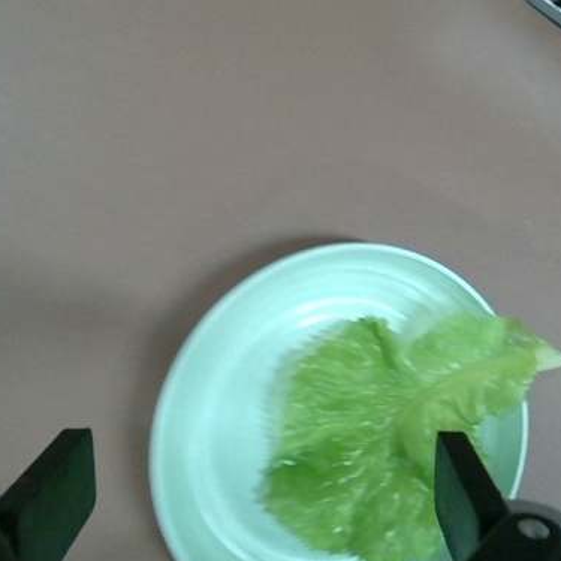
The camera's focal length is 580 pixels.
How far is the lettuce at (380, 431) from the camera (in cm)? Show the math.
Actual size ≈ 14.0 cm
Opposite edges: (305, 542), (464, 311)
Size in the image = √((464 − 305)² + (542 − 311)²) = 280 px
Distance = focal length × actual size / size in the image = 580 × 14.0 / 280 = 29.0 cm
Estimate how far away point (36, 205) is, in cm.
26.7
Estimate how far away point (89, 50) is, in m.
0.27
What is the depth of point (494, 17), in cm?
33.7
